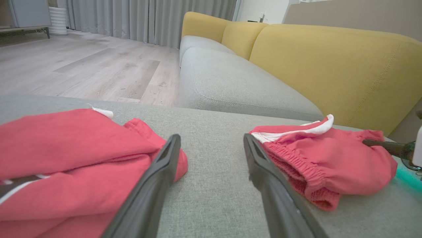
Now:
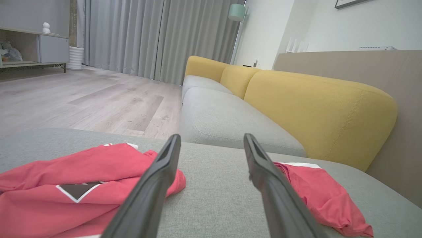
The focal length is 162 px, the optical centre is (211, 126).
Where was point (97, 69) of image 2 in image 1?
[84, 34]
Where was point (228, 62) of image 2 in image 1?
[231, 18]
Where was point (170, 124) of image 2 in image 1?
[169, 91]
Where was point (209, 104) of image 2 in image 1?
[211, 64]
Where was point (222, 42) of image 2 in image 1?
out of view
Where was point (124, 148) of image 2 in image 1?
[84, 116]
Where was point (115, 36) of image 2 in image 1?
out of view
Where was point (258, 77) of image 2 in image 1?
[267, 33]
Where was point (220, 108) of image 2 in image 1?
[225, 69]
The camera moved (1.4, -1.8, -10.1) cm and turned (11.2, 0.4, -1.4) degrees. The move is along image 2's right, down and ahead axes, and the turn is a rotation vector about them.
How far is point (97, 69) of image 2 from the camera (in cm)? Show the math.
Match in image 1: (84, 34)
Lens distortion: too large to triangulate
Depth ≈ 296.8 cm
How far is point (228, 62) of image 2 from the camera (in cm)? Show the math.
Match in image 1: (231, 18)
Lens distortion: small
Without the rotation = (231, 18) rotated by (-11.2, -0.4, 1.4) degrees = (230, 59)
Disparity in y = 59 - 62 = -3 px, too small to triangulate
Depth ≈ 357.9 cm
